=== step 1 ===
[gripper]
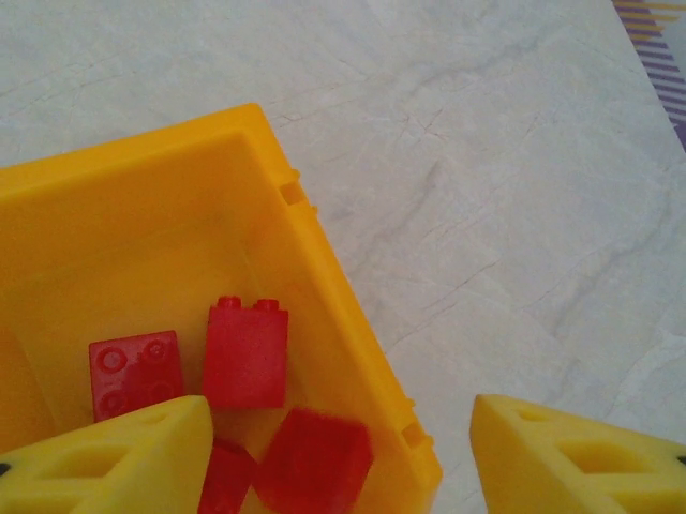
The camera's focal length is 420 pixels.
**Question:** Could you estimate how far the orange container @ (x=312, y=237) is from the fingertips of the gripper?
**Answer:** 2.5 inches

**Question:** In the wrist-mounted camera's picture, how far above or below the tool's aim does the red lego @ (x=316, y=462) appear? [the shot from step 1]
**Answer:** 2.3 inches down

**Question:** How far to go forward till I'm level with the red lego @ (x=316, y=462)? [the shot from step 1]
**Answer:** 1.4 inches

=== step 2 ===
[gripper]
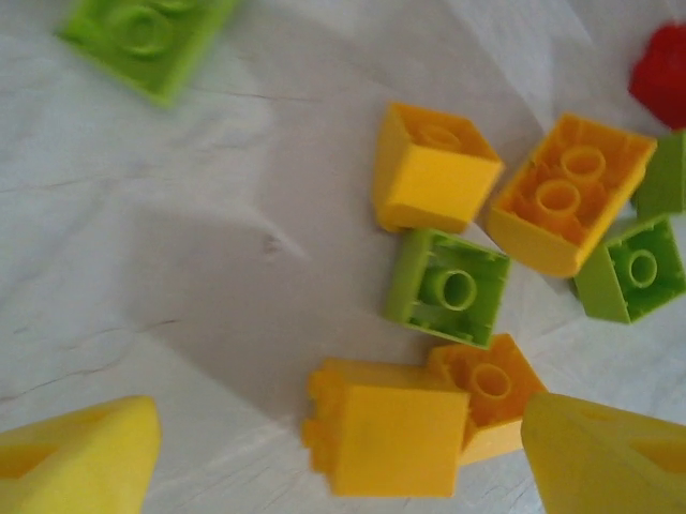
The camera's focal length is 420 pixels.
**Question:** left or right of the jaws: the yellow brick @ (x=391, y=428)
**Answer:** Right

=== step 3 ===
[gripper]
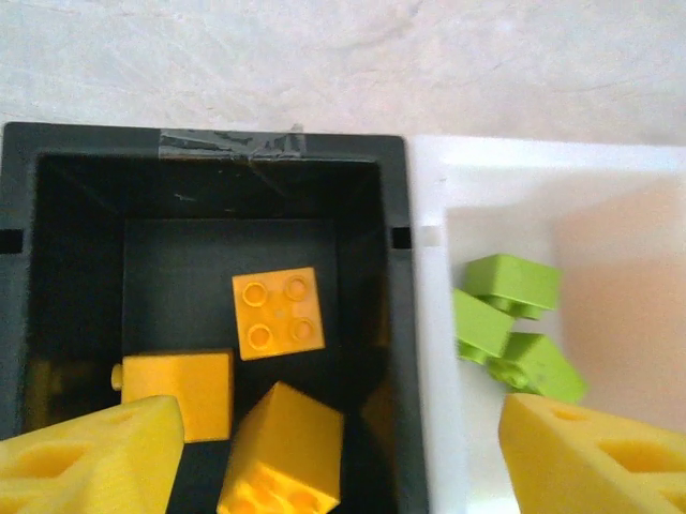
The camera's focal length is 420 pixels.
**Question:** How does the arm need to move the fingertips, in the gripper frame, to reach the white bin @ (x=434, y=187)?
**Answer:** 1.2 inches right, 1.3 inches up, 2.6 inches forward

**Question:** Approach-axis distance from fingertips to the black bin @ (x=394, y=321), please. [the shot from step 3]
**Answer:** 1.6 inches

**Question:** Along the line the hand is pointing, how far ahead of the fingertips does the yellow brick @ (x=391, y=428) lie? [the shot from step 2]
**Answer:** 0.7 inches

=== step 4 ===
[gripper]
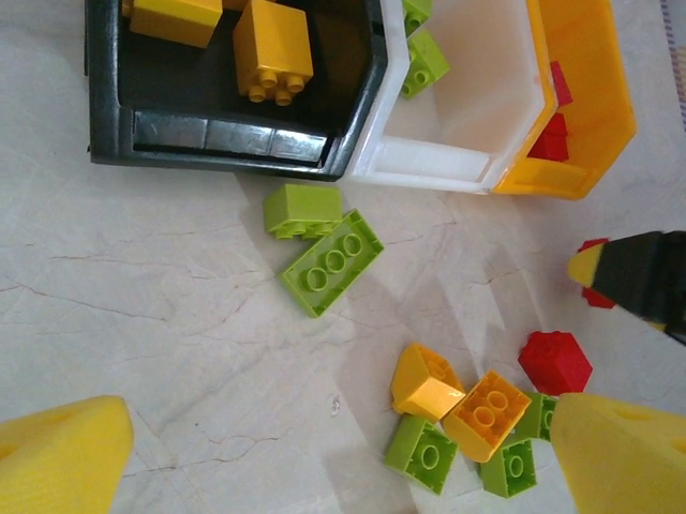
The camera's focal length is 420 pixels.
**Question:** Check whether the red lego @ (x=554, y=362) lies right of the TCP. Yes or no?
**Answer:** Yes

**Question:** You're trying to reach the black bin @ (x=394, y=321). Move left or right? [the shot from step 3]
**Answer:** Right

